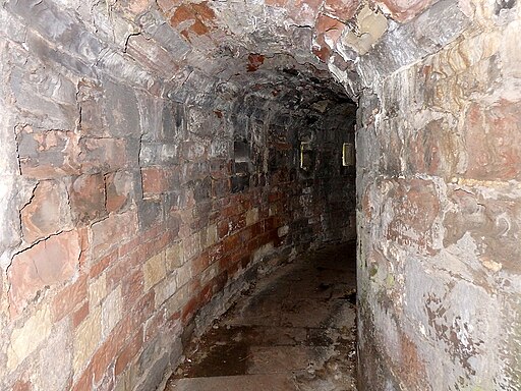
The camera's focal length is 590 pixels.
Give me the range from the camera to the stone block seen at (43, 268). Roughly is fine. around 2.2m
